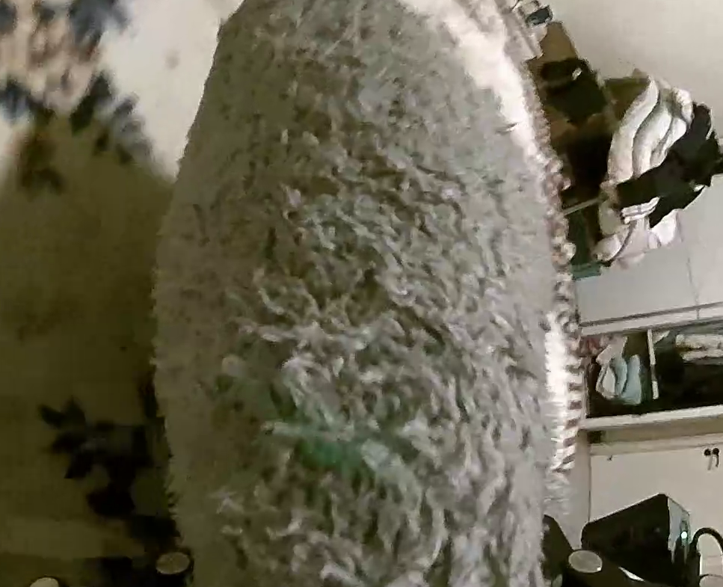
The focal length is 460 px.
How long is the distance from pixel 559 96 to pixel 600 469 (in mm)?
2455

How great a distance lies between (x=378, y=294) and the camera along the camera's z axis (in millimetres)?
76

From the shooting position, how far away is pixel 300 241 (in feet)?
0.259

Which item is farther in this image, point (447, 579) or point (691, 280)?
point (691, 280)

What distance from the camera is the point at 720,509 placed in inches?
81.39

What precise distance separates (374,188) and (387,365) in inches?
1.29

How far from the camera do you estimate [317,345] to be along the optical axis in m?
0.072

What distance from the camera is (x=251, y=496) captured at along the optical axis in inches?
2.54

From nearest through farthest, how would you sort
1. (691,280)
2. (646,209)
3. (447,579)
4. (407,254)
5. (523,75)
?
1. (447,579)
2. (407,254)
3. (523,75)
4. (646,209)
5. (691,280)

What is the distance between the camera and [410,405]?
70 mm

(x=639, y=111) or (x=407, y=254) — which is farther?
(x=639, y=111)

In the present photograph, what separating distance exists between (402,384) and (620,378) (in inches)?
115.43

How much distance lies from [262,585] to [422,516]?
0.087ft

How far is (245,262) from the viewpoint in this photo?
7.9 centimetres

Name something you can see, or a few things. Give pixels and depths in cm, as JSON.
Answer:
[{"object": "fluffy grey pants", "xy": [364, 322], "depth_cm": 7.4}]

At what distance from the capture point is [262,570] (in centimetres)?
5.8

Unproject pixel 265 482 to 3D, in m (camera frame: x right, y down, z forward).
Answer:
(-0.015, 0.029, 0.065)

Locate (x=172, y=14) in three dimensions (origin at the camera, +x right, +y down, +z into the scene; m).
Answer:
(-0.110, -0.167, 0.217)
